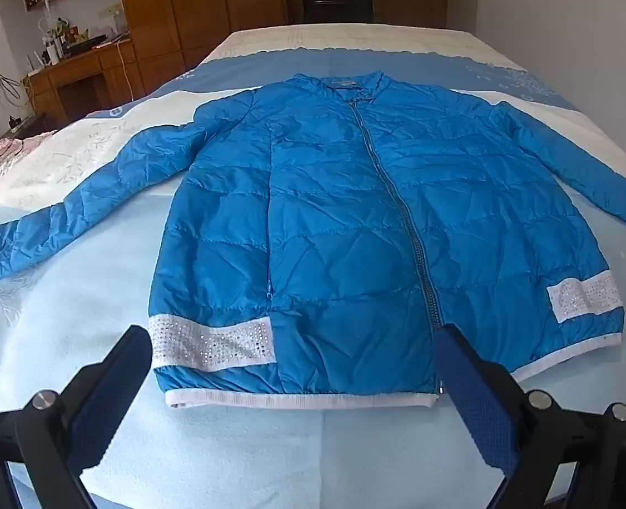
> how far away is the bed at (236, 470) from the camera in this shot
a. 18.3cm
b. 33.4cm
a. 18.3cm
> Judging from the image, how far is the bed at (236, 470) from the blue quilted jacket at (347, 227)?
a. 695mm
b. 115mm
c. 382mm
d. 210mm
d. 210mm
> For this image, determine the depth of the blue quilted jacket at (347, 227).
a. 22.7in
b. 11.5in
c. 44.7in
b. 11.5in
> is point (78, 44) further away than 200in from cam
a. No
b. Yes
a. No
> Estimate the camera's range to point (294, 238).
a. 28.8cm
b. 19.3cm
a. 28.8cm
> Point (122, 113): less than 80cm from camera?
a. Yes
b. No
a. Yes
